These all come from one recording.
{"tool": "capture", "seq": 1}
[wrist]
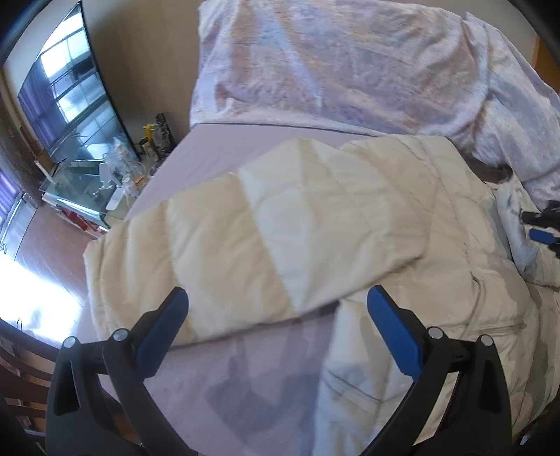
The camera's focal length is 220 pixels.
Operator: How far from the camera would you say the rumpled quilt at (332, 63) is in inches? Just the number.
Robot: 10.7
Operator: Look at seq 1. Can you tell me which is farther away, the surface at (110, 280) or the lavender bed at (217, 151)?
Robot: lavender bed at (217, 151)
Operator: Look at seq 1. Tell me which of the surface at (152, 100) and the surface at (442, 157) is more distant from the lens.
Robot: surface at (152, 100)
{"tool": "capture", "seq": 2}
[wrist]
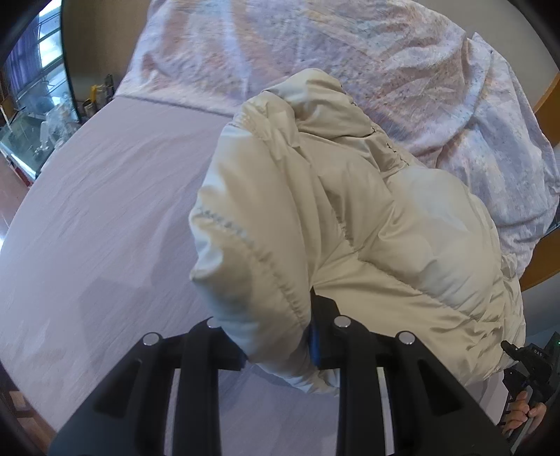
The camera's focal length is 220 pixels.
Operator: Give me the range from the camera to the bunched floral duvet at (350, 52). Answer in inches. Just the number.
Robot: 7.7
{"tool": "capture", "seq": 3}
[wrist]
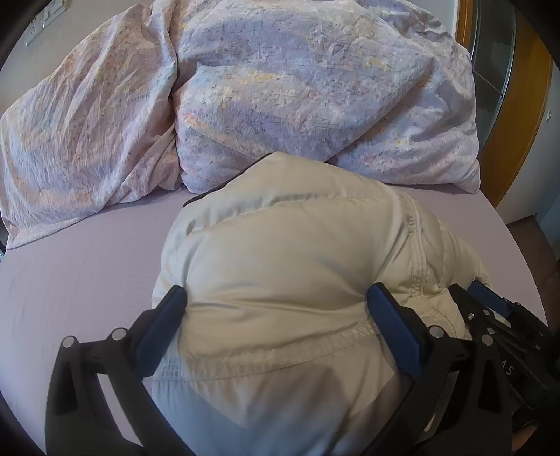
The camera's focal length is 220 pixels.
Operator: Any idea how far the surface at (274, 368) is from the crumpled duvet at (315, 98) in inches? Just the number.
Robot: 10.3
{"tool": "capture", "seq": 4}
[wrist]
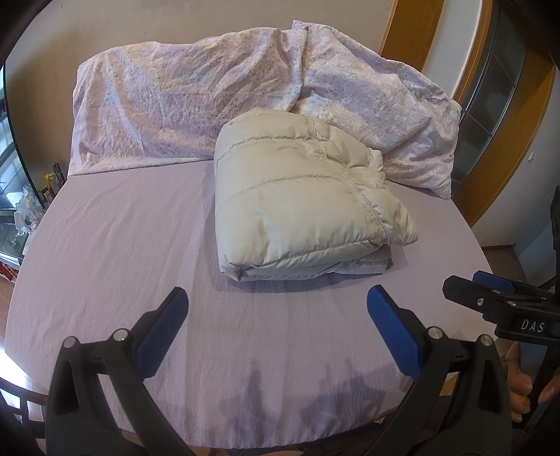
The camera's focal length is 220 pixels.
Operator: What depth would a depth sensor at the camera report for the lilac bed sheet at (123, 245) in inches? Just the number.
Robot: 10.6
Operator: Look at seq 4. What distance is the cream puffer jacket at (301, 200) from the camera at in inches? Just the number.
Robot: 10.8
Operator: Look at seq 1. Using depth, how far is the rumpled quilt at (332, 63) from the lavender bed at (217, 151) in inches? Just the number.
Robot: 9.6
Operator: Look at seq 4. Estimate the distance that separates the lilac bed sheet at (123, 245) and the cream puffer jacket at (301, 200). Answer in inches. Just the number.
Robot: 10.9
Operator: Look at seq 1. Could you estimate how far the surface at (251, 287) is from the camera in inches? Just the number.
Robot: 7.0
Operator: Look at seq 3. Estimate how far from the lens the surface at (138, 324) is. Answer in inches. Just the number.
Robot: 2.8
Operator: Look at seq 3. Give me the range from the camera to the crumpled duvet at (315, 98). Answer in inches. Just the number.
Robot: 8.6
